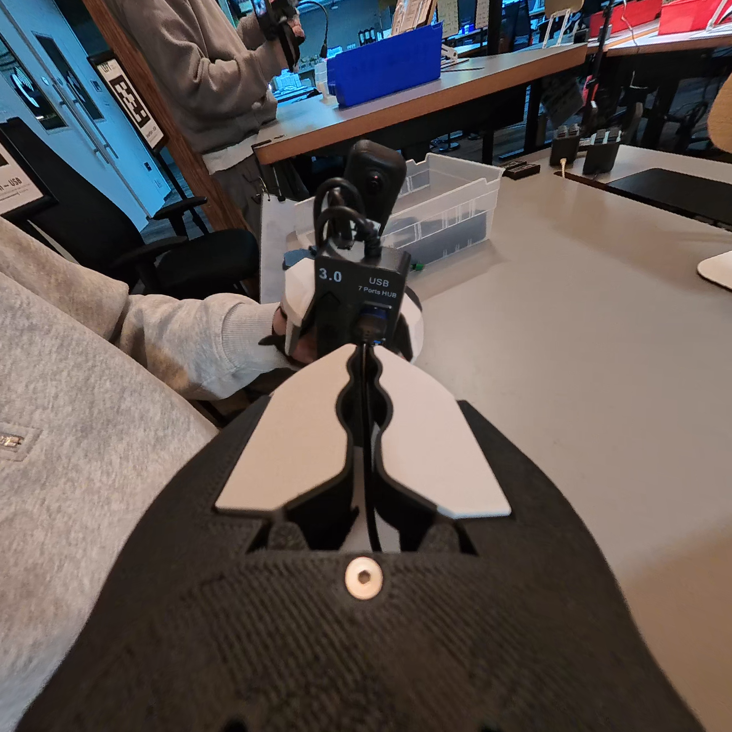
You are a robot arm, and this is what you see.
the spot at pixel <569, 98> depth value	93.1 in
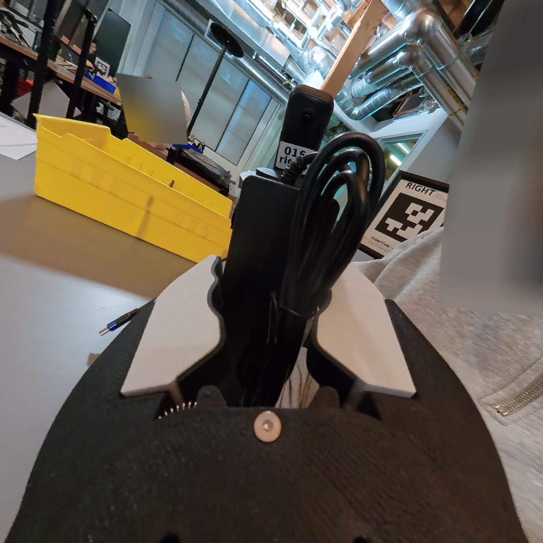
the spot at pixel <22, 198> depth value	11.7 in
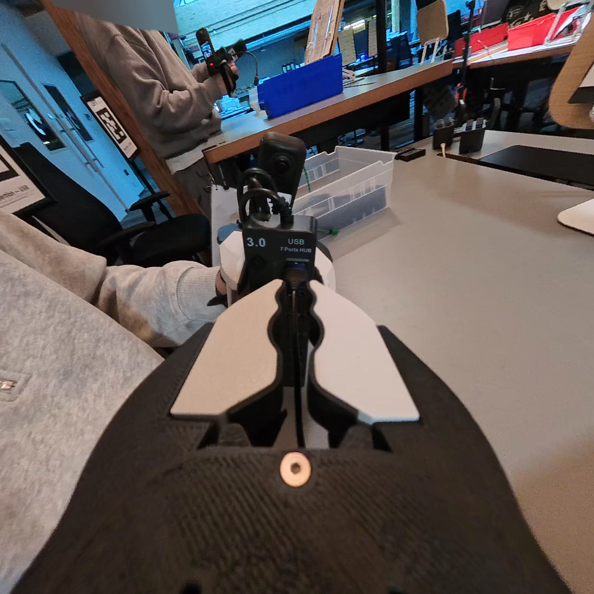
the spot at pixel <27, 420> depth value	7.5 in
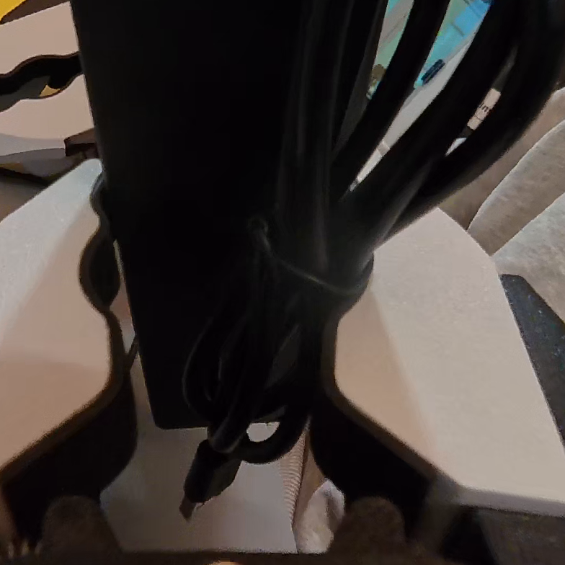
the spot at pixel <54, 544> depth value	2.3 in
